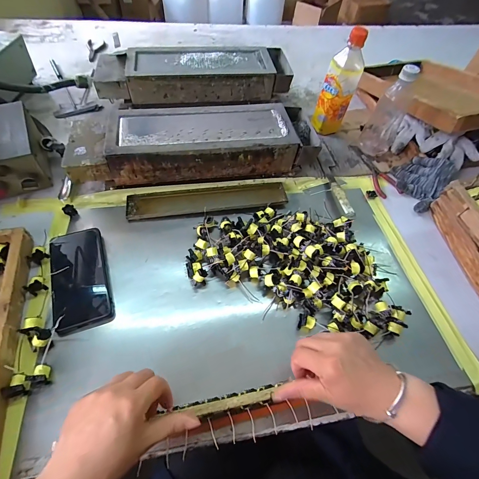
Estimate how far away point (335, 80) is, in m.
0.585
